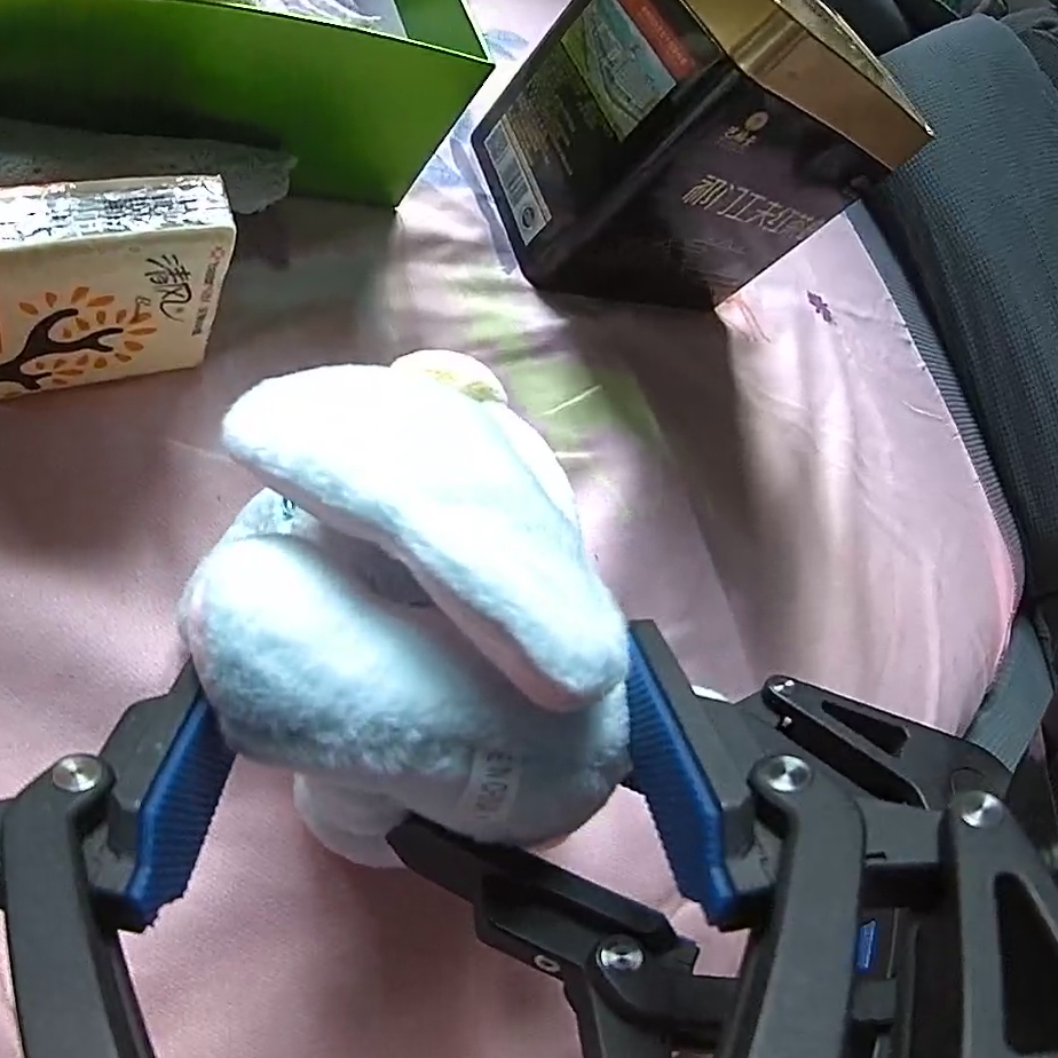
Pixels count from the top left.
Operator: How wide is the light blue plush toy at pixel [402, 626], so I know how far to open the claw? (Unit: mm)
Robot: 60 mm
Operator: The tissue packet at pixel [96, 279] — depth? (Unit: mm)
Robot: 134 mm
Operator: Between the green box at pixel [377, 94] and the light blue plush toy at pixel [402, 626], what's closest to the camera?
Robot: the light blue plush toy
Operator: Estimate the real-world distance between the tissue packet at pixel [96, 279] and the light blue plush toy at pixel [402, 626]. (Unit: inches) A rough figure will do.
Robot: 4 in
